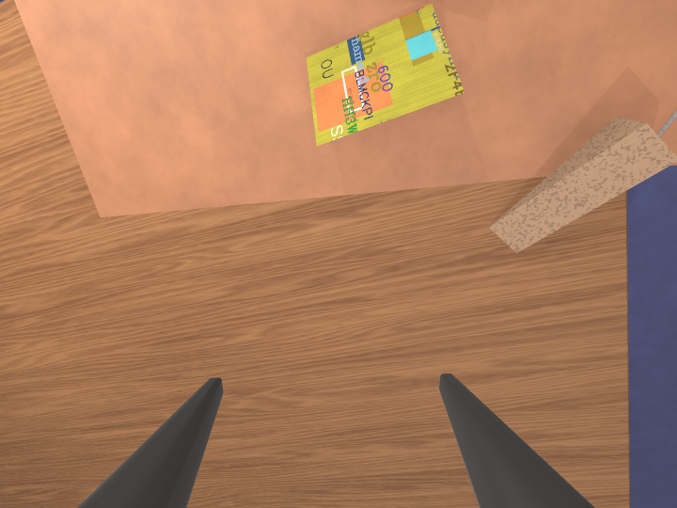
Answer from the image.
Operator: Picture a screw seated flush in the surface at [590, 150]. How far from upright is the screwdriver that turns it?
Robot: 90 deg
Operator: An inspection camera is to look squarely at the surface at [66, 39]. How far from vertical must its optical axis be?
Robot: 0 deg
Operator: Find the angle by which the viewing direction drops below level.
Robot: 64 deg
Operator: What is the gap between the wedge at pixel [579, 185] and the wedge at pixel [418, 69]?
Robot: 12 centimeters
